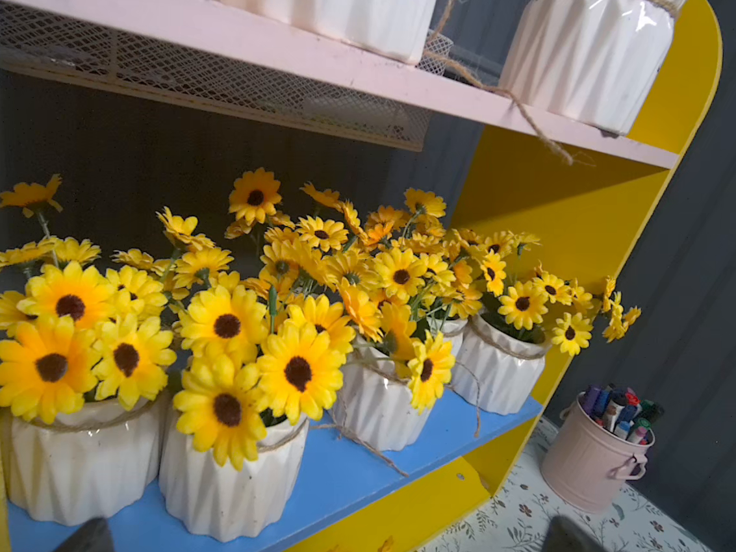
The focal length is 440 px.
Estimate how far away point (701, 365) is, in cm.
62.2
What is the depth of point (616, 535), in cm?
55.3
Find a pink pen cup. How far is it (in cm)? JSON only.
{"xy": [592, 460], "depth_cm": 55.2}
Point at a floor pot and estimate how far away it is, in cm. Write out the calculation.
Location: (592, 40)
Opposite edges: (524, 10), (662, 61)
Apparent span = sqrt((662 - 524)^2 + (61 - 10)^2) = 147 px
Actual span ≈ 8.7 cm
Distance = focal length * actual span / apparent span = 440 * 8.7 / 147 = 26.0 cm
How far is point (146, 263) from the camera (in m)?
0.261
